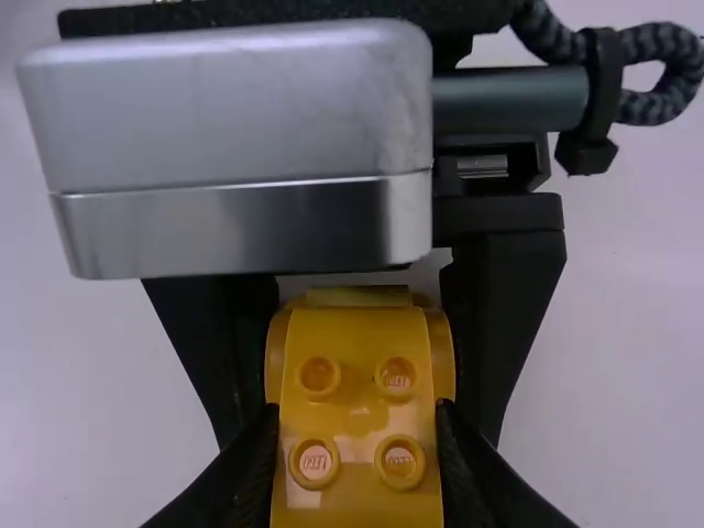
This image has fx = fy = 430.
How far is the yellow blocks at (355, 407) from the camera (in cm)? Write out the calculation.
True size: about 3.1 cm
Endpoints: (279, 407), (436, 407)
Size in pixels = 436 - 279 = 157 px
Depth = focal length * true size / size in pixels = 430 * 3.1 / 157 = 8.5 cm
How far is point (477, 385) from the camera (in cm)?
10.8
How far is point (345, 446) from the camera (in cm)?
8.2
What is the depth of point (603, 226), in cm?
18.2
